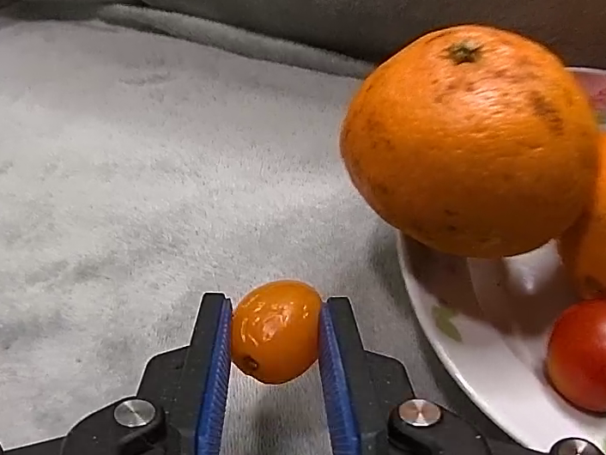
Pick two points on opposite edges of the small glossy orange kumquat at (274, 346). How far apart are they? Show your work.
True size ≈ 2.7 cm
Opposite edges: (273, 385), (277, 280)
Size in the image = sqrt((277 - 273)^2 + (385 - 280)^2) = 105 px
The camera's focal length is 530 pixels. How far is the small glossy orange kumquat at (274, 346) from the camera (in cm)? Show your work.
Depth = focal length * true size / size in the image = 530 * 2.7 / 105 = 13.6 cm
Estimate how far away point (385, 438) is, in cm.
7.5
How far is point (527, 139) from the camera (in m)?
0.110
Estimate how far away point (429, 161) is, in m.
0.118
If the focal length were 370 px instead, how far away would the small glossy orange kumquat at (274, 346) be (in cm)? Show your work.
Depth = focal length * true size / size in the image = 370 * 2.7 / 105 = 9.5 cm
